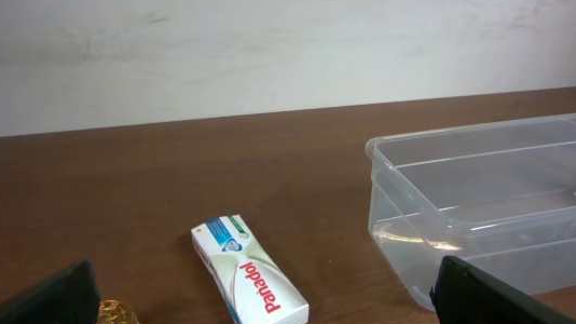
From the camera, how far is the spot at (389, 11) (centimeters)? The photo places the spot at (389, 11) at a depth of 60.1 centimeters.
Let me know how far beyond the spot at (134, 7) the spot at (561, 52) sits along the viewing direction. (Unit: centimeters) The camera's distance to the spot at (561, 52) is greater than its distance to the spot at (134, 7) by 23.5 centimeters.
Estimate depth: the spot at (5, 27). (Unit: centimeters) In camera coordinates, the spot at (5, 27) has a depth of 46.7 centimeters.
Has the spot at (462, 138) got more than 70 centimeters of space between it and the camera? No
